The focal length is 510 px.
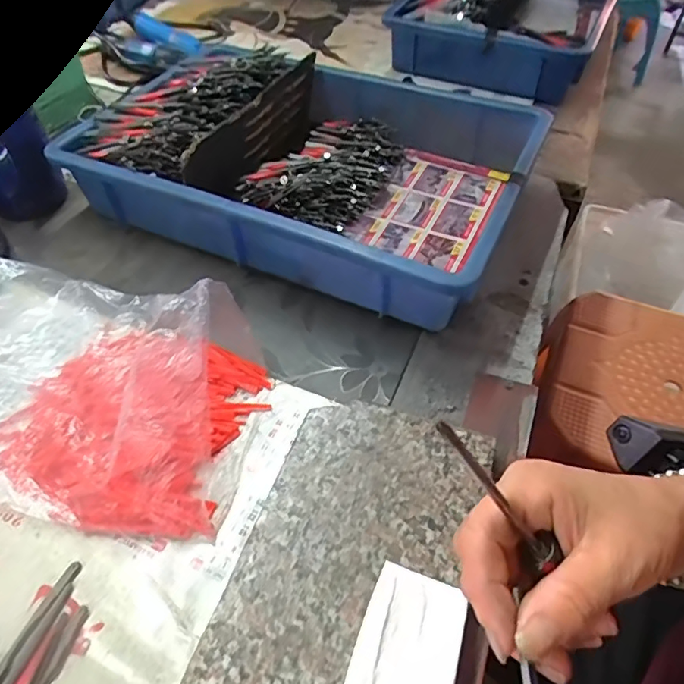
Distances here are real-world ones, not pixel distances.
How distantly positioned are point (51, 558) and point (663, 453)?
38.7 cm

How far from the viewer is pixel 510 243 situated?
1.616 ft

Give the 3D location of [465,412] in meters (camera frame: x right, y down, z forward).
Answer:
(0.094, 0.053, 0.385)

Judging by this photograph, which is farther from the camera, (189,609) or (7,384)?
(7,384)

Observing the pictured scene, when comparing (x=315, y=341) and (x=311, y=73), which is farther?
(x=311, y=73)

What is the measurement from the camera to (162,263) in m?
0.502

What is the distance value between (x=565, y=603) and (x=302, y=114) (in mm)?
573

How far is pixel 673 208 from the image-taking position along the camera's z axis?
1.158m

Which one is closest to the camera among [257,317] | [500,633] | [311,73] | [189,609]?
[500,633]

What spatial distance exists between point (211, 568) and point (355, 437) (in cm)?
12.3

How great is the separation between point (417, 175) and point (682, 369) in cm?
41.8

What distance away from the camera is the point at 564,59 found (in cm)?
65.2

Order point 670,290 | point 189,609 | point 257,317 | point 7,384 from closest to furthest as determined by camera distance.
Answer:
point 189,609
point 7,384
point 257,317
point 670,290

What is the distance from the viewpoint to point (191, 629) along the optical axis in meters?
0.296

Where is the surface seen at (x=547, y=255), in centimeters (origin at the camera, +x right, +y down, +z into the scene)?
(20.1, -8.4, 49.7)

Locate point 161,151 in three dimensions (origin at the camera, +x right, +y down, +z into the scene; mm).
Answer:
(-170, -180, 478)

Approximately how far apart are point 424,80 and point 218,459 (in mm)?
627

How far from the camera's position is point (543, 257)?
1.623 ft

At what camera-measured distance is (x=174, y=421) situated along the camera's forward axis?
0.327m

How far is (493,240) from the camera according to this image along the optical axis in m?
0.390

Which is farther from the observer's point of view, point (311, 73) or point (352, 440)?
point (311, 73)

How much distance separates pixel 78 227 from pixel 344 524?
434 mm

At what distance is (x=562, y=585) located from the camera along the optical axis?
198 mm
